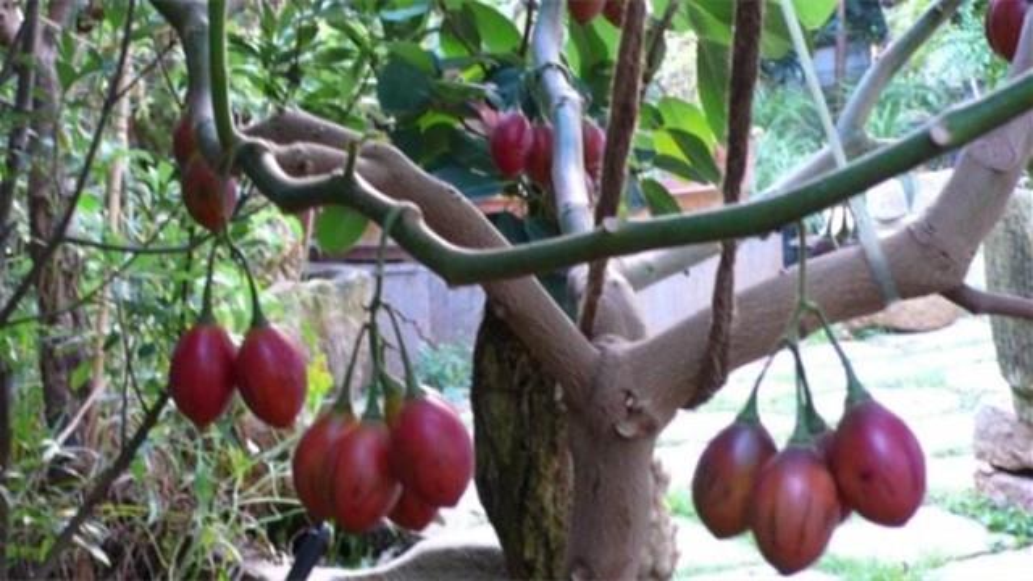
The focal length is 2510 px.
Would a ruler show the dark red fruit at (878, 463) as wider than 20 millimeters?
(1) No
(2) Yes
2
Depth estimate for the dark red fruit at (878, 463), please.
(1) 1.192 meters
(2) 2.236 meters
1
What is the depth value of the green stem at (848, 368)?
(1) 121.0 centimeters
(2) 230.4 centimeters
1
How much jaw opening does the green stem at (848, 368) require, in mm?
4 millimeters
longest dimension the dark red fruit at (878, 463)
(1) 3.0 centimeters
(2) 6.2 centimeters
2
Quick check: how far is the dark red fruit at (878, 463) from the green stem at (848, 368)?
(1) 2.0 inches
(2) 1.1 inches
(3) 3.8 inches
1
